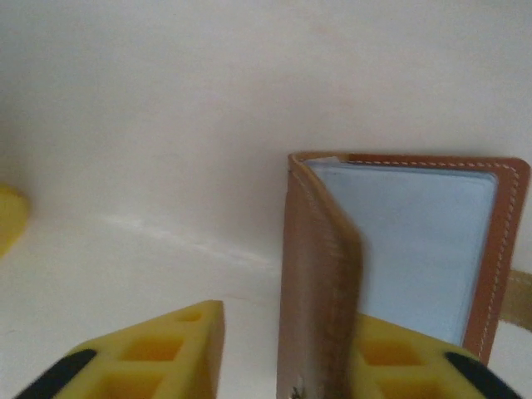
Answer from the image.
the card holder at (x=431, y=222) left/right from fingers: right 6.2 cm
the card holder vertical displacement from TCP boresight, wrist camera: up 0.8 cm
